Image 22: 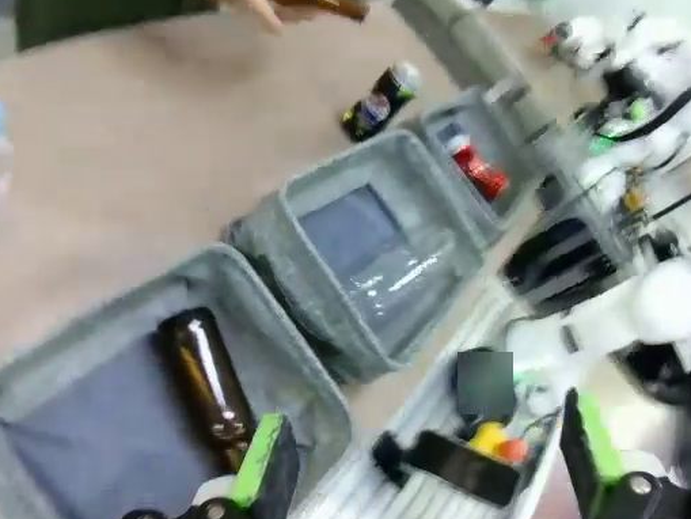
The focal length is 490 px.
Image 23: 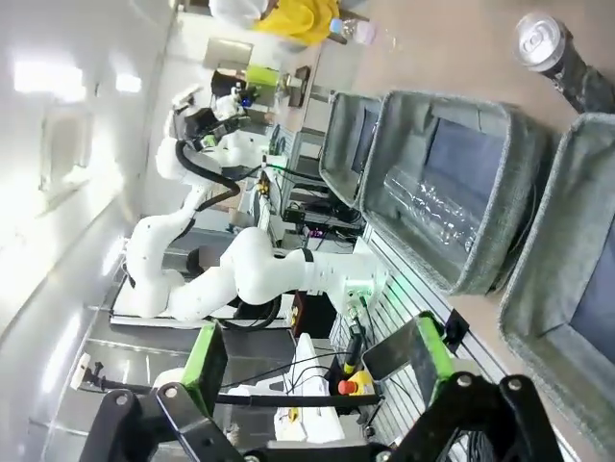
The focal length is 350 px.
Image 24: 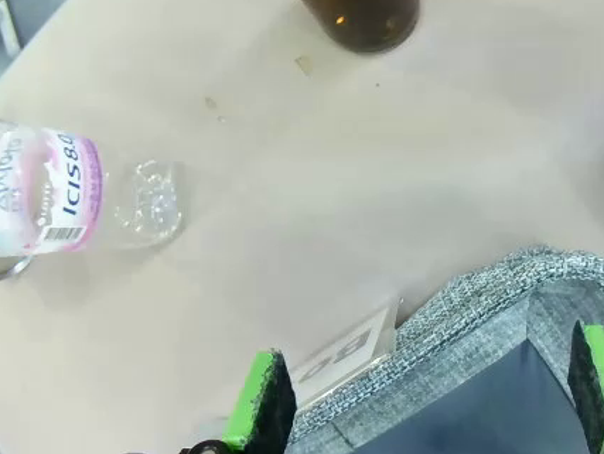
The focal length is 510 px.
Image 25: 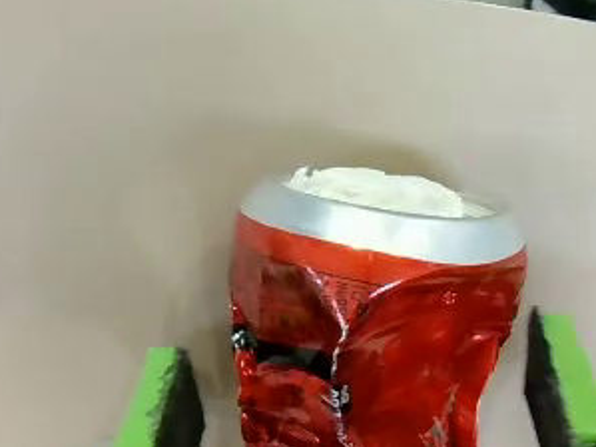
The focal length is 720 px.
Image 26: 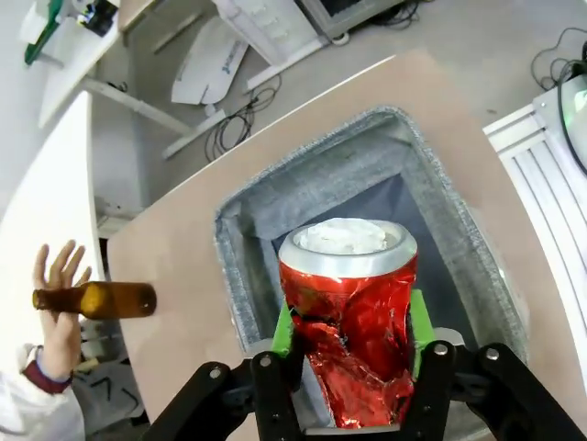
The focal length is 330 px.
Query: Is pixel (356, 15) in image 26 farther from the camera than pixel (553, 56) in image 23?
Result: yes
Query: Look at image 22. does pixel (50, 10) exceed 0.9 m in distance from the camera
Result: no
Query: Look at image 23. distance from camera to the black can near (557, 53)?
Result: about 0.195 m
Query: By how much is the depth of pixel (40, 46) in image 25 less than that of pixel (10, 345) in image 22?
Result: 0.196 m
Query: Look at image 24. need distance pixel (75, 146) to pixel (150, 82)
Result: about 0.112 m
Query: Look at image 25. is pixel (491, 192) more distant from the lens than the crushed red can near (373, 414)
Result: yes
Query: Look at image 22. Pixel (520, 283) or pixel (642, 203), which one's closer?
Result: pixel (642, 203)
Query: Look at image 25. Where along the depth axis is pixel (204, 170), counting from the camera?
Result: about 0.152 m
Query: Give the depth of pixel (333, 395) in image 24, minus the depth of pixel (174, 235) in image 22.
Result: -0.319 m
